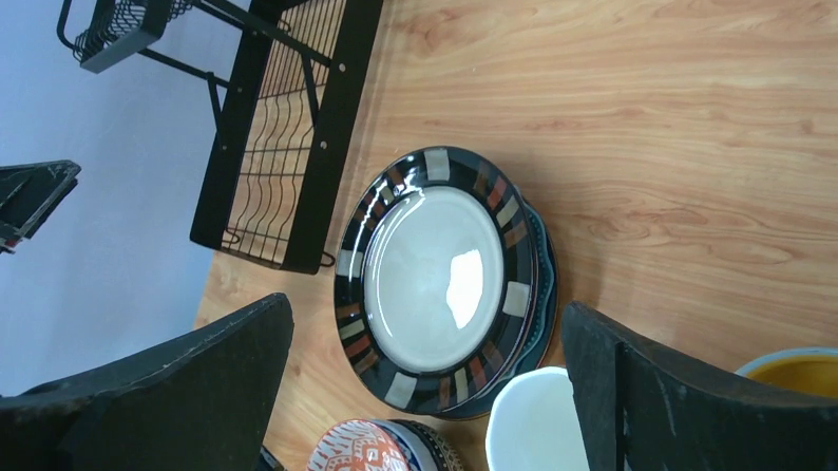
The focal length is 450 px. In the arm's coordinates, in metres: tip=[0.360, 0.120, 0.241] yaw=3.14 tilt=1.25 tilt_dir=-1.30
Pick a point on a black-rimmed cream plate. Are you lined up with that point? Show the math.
Black-rimmed cream plate: at (436, 253)
Where the gripper would land if lowered straight down: (639, 343)
Offset right in the image ≈ -0.148 m
Offset up in the image ≈ 0.082 m
Image right, in the arm's axes = (cos(yaw), sin(yaw)) = (cos(3.14), sin(3.14)) = (-1.000, 0.002)
Image up, in the arm's axes = (-sin(yaw), cos(yaw)) = (-0.002, -1.000)
Move = offset right × image right + offset up × image up = -0.148 × (-1.000, 0.002) + 0.082 × (-0.002, -1.000) = (0.148, -0.082) m
New position = tip + move = (0.360, 0.120) + (0.148, -0.082) = (0.508, 0.038) m
Length of the move = √(0.148² + (-0.082)²) = 0.169 m
Lined up (within 0.02 m)? 0.169 ≥ 0.02, so no
